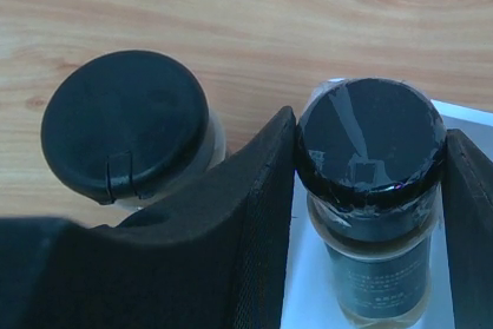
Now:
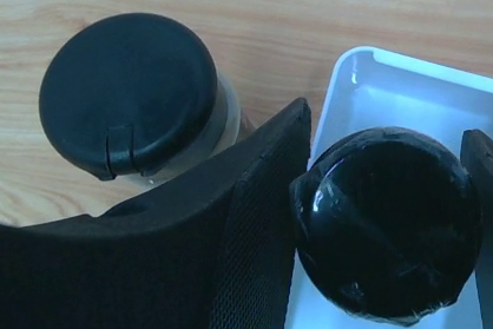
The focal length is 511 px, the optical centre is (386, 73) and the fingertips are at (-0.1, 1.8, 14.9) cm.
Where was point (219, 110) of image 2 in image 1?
[209, 137]
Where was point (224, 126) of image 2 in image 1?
[212, 152]
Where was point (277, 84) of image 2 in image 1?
[255, 117]
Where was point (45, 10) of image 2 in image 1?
[24, 50]
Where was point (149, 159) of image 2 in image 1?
[147, 183]
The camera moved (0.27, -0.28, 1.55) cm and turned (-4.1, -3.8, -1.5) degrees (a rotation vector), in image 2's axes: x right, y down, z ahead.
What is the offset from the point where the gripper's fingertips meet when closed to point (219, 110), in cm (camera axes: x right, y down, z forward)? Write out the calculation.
Same point in image 1: (209, 137)
Lens distortion: small
Without the rotation = (209, 137) rotated by (4.1, 3.8, 1.5) degrees = (246, 95)
Shift in x = 246 - 219 = 27 px
Pixels from centre = 246 - 386 = -140 px
Depth = (focal length * move right - pixels from centre * move ahead) / shift = (511 * 0.27 - (-140) * 1.55) / 27 = (137.97 - (-217)) / 27 = 354.97 / 27 = 13.1 cm
Right of the camera = (x - centre x) * depth / focal length = (219 - 386) * 13.1 / 511 = -4.3 cm
Down from the camera = (y - centre y) * depth / focal length = (110 - 73) * 13.1 / 511 = 0.9 cm
From the fingertips = (right, down, depth) - fingertips = (-4.3, 0.9, 13.1) - (-0.1, 1.8, 14.9) = (-4.2, -0.9, -1.8) cm
Would the fingertips close on that exact spot? no
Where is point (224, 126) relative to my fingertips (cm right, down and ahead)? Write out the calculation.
Same point in image 1: (212, 152)
Lens distortion: small
Without the rotation = (212, 152) rotated by (4.1, 3.8, 1.5) degrees = (249, 110)
Shift in x = 249 - 224 = 25 px
Pixels from centre = 249 - 386 = -137 px
Depth = (focal length * move right - pixels from centre * move ahead) / shift = (511 * 0.27 - (-137) * 1.55) / 25 = (137.97 - (-212.35)) / 25 = 350.32 / 25 = 14.0 cm
Right of the camera = (x - centre x) * depth / focal length = (224 - 386) * 14.0 / 511 = -4.4 cm
Down from the camera = (y - centre y) * depth / focal length = (126 - 73) * 14.0 / 511 = 1.5 cm
From the fingertips = (right, down, depth) - fingertips = (-4.4, 1.5, 14.0) - (-0.1, 1.8, 14.9) = (-4.3, -0.3, -0.9) cm
Would the fingertips close on that exact spot? maybe
